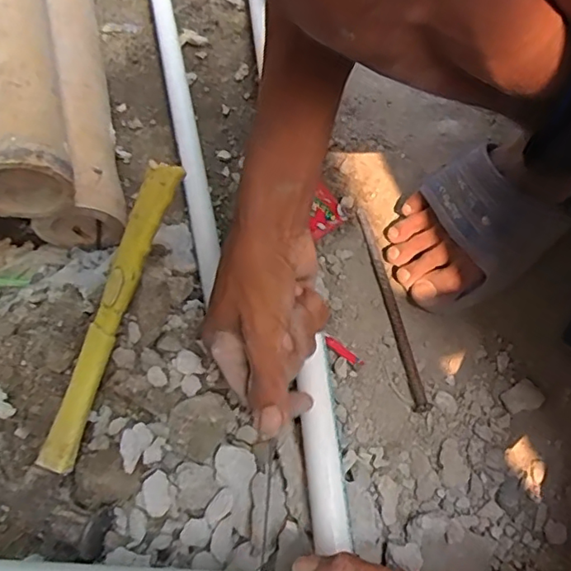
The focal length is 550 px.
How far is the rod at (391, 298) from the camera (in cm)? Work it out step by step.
Endpoints: (357, 209), (424, 411)
True span ≈ 18.7 cm
Apparent span = √((424 - 357)² + (411 - 209)²) = 213 px
Depth = focal length × true span / apparent span = 550 × 18.7 / 213 = 48.3 cm
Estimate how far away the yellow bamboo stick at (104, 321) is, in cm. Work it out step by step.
Endpoints: (167, 165), (51, 471)
True span ≈ 23.5 cm
Apparent span = √((167 - 51)² + (471 - 165)²) = 327 px
Depth = focal length × true span / apparent span = 550 × 23.5 / 327 = 39.5 cm
